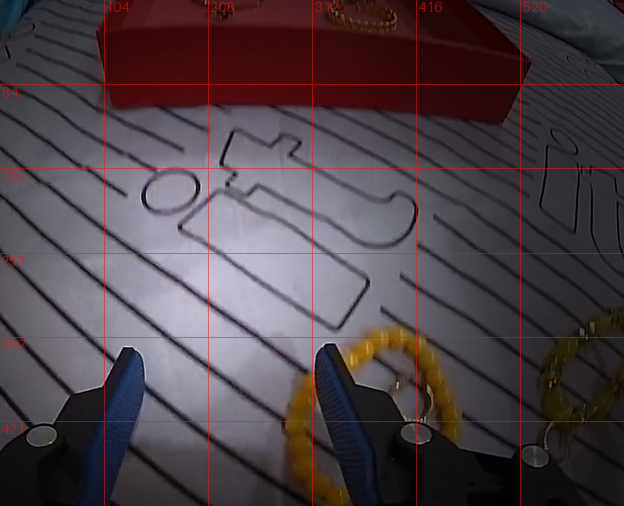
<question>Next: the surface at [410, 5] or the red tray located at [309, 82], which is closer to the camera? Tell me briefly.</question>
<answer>Going with the red tray located at [309, 82].</answer>
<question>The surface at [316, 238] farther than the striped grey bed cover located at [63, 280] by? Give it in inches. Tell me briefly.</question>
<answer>Something like 1.3 inches.</answer>
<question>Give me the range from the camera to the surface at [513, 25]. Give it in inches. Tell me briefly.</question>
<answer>Maybe 15.3 inches.</answer>
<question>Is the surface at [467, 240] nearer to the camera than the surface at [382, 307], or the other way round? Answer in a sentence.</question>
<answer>The surface at [382, 307] is closer.</answer>
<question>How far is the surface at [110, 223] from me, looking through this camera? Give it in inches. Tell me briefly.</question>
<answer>Approximately 6.2 inches.</answer>
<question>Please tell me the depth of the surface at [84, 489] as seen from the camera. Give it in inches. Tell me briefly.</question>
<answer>2.3 inches or so.</answer>
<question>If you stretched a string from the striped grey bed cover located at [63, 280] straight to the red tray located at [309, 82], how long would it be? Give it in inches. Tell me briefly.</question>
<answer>Roughly 6.0 inches in a straight line.</answer>
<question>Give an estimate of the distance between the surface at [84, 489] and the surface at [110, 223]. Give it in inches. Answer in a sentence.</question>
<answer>My estimate is 4.7 inches.</answer>
